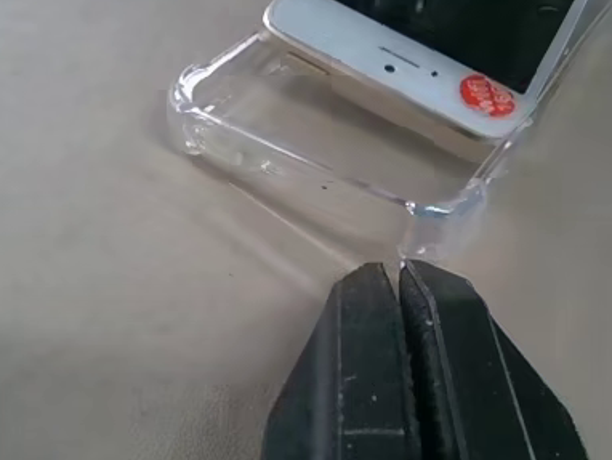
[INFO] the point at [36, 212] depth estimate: 0.11 meters
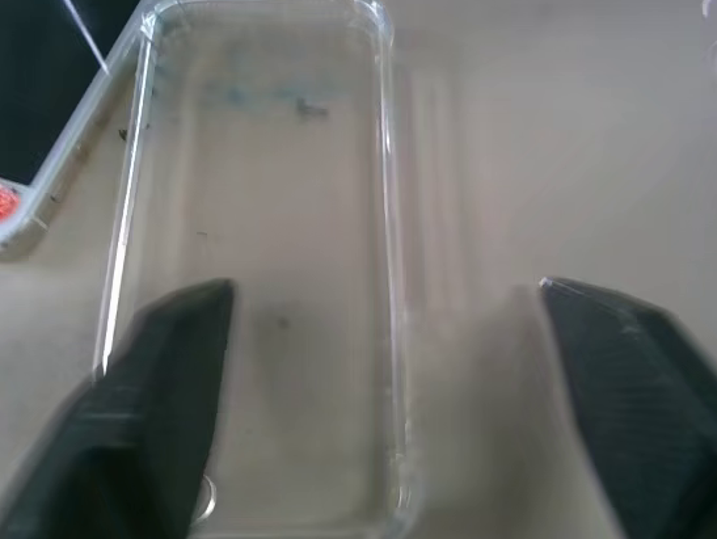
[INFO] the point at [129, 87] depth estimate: 0.12 meters
